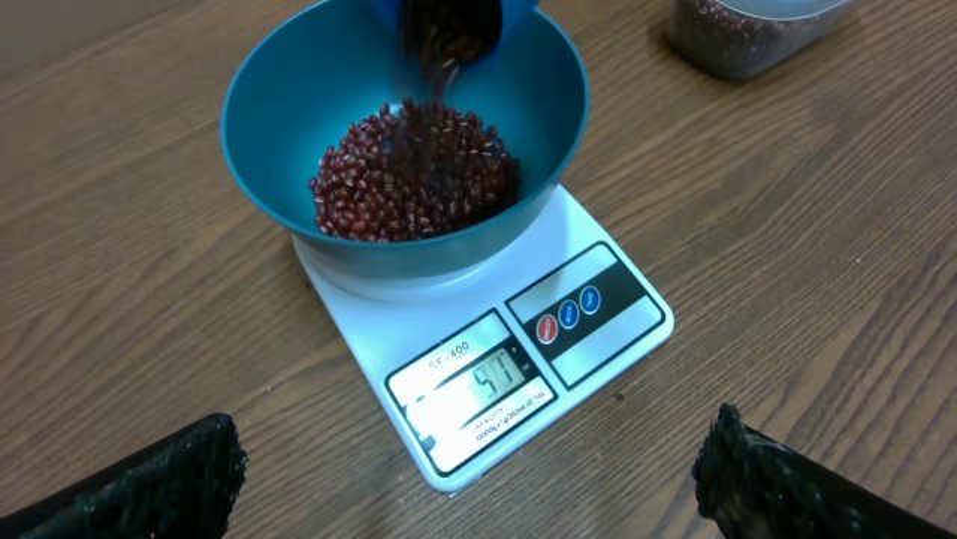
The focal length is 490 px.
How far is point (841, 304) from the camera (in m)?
0.27
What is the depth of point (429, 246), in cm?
18.2
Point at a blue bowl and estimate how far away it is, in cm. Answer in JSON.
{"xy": [323, 69], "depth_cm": 27.0}
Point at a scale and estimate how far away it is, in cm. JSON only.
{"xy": [489, 343], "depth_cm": 24.9}
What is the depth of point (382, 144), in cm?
27.1
